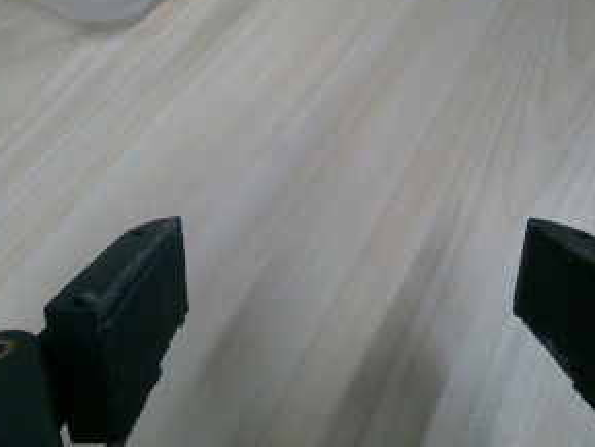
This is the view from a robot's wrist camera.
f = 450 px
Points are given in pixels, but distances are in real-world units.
### Estimate the distance that separates the spot at column 558, row 295 and the spot at column 281, row 99.
Around 110 mm.

### how far between the spot at column 9, row 97 and the spot at column 202, row 441
Around 130 mm.

### Distance of the spot at column 155, row 322 relative to the spot at column 437, row 361?
Around 81 mm.

### what depth is the spot at column 480, row 324 at
Around 128 mm.

